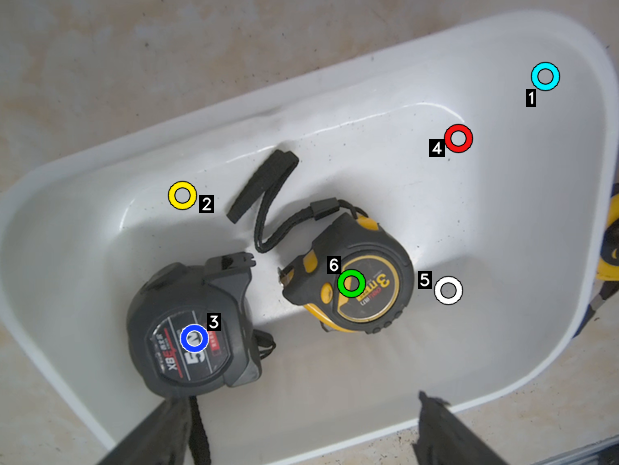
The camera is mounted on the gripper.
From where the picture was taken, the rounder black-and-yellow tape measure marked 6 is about 143 millimeters away.
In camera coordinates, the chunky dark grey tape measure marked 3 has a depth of 134 millimeters.
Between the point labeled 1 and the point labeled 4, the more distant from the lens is the point labeled 4.
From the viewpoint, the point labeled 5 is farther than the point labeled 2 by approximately 42 millimeters.
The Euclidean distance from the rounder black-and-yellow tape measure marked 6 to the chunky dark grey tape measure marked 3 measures 85 millimeters.
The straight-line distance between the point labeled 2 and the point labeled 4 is 159 millimeters.
